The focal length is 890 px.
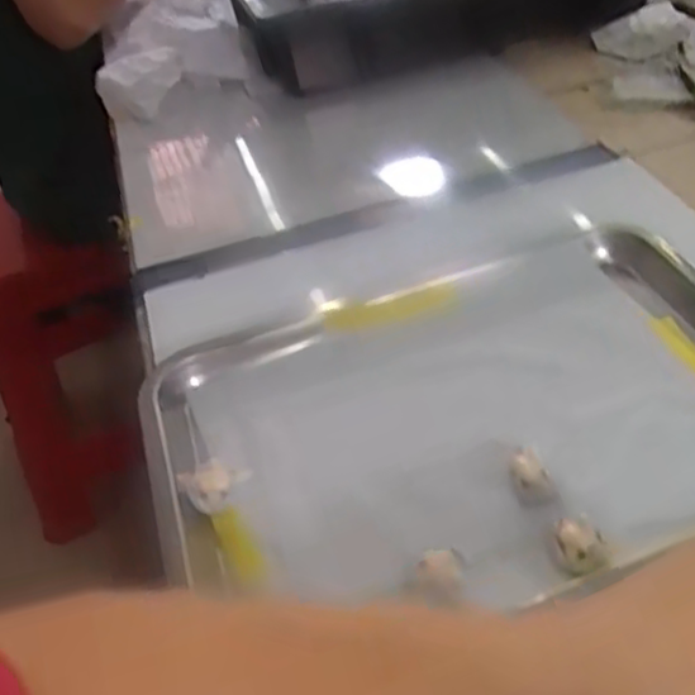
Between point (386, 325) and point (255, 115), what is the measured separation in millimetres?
484

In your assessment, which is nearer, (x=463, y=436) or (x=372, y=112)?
(x=463, y=436)

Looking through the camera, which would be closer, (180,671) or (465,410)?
(180,671)

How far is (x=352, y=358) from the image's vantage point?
0.556 meters

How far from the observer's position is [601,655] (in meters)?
0.267

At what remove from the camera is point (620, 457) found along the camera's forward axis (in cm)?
45.7

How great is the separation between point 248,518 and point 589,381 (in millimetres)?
203

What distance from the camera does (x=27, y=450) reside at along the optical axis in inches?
78.31

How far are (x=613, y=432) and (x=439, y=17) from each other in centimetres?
62.1

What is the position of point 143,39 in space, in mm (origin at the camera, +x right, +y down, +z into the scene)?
(-220, -334, 965)

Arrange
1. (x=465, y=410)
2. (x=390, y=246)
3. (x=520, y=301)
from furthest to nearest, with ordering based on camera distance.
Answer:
(x=390, y=246)
(x=520, y=301)
(x=465, y=410)

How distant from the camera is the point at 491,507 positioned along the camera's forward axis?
0.459m

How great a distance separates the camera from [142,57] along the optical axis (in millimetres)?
967

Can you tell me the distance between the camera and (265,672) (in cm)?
29.9

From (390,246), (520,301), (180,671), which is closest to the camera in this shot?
(180,671)

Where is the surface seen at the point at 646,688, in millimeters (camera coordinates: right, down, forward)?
(89, 100, 264)

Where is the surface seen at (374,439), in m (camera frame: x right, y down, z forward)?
(0.015, 0.050, 0.492)

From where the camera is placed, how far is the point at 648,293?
56.4cm

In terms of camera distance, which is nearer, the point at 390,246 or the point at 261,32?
the point at 390,246

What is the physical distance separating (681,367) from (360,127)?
1.989 feet

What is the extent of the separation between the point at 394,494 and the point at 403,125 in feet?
2.103

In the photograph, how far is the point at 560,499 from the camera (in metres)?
0.444

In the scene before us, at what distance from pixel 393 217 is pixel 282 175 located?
0.392 metres
